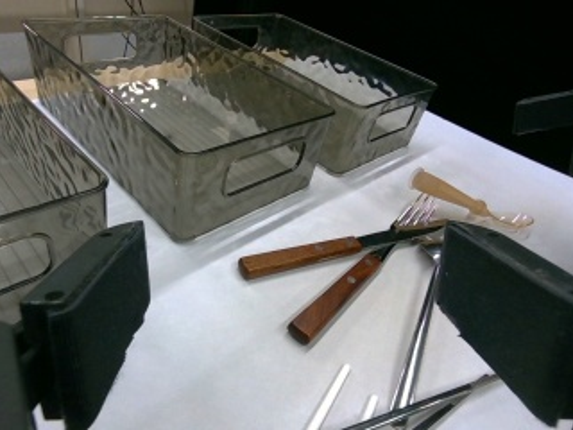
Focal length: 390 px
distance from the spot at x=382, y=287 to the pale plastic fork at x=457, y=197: 5 inches
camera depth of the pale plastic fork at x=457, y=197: 14 inches
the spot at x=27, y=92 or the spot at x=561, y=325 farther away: the spot at x=27, y=92
